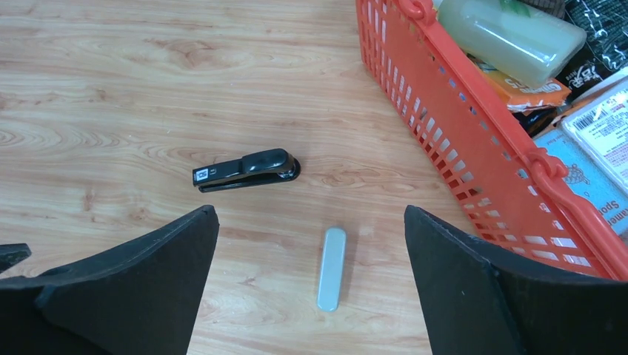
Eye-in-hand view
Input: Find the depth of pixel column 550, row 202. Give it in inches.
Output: 8.6 in
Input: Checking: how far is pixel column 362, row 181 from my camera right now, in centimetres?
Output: 45.9 cm
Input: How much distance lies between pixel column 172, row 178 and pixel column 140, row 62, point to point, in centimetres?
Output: 22.3 cm
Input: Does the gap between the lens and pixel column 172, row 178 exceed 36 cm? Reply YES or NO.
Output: YES
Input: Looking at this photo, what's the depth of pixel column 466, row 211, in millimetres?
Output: 418 mm
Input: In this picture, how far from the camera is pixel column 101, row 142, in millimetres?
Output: 510 mm
